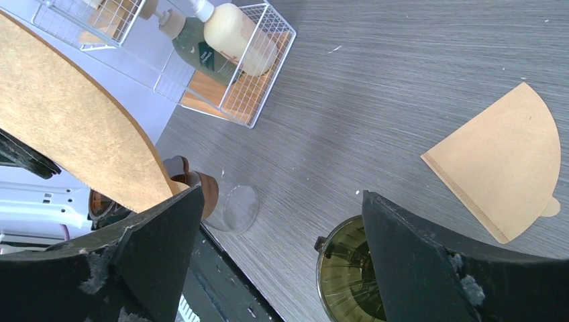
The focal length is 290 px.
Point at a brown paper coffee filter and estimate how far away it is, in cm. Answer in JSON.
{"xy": [494, 161], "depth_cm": 28.1}
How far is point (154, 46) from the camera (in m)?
0.73
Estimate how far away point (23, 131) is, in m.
0.13
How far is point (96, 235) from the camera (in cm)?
8.5
